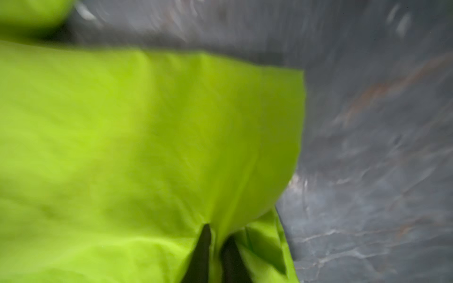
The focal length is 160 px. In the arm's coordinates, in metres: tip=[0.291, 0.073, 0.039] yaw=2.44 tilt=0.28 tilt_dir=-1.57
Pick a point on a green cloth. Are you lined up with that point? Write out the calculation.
Green cloth: at (123, 121)
Where the gripper would land: (223, 201)
Offset right in the picture ≈ -0.062 m
Offset up in the picture ≈ 0.059 m
Picture right, in the arm's axes = (cos(yaw), sin(yaw)) = (cos(2.44), sin(2.44)) = (-0.764, 0.645)
Picture up, in the arm's axes = (-sin(yaw), cos(yaw)) = (-0.645, -0.764)
Move = offset right × picture right + offset up × picture up = -0.062 × (-0.764, 0.645) + 0.059 × (-0.645, -0.764) = (0.009, -0.085) m
Goal = tip + move = (0.291, 0.073) + (0.009, -0.085) = (0.300, -0.012) m
Distance to move = √(0.009² + (-0.085)²) = 0.085 m
Lined up (within 0.02 m)? 0.085 ≥ 0.02, so no
